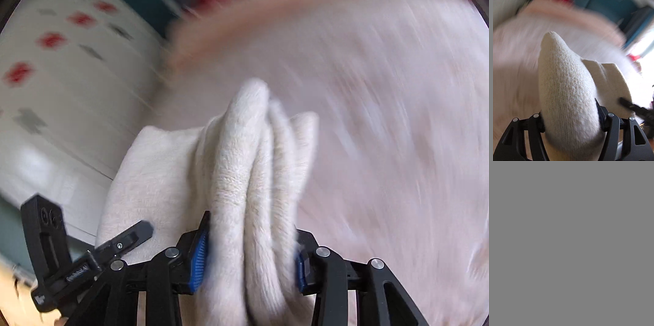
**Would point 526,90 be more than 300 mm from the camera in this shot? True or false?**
False.

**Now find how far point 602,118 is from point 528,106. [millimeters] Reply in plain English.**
Roughly 164 mm.

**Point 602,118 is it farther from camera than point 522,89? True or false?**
False.

